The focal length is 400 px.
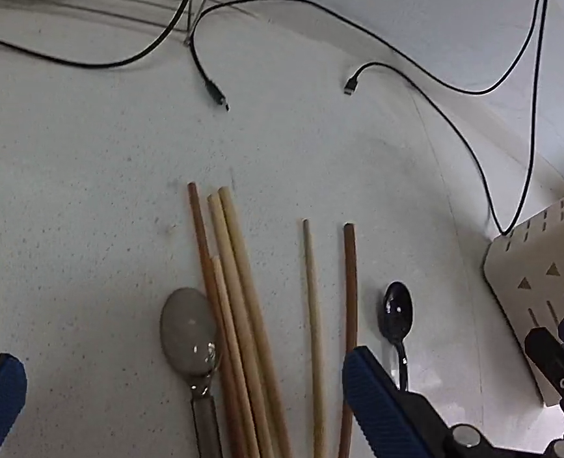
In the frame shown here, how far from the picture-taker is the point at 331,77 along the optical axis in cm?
39.8

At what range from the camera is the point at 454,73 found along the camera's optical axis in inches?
19.16

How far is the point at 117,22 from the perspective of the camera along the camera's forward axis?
0.932ft

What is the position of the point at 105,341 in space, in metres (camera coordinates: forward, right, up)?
(0.179, -0.086, -0.057)

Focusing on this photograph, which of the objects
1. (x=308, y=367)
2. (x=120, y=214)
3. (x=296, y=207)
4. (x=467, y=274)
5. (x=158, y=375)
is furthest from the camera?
(x=467, y=274)

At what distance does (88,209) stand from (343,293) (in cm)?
17.5

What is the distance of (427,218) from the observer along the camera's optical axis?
1.219ft

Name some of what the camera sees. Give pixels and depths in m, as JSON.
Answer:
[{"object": "grey spoon", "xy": [196, 365], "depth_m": 0.197}, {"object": "black spoon", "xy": [397, 316], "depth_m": 0.277}]

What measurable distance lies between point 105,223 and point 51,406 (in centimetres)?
10.5

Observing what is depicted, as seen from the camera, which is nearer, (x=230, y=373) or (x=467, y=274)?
(x=230, y=373)

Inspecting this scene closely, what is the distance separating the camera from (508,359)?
36.3 cm

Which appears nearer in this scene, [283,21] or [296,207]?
[296,207]

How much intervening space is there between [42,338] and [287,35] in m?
0.375

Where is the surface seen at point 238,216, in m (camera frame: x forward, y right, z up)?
(0.256, -0.028, 0.008)

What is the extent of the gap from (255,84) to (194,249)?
0.172 m

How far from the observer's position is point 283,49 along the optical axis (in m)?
0.379

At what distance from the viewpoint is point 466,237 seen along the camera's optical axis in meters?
0.401

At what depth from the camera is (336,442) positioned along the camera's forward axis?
22.2 cm
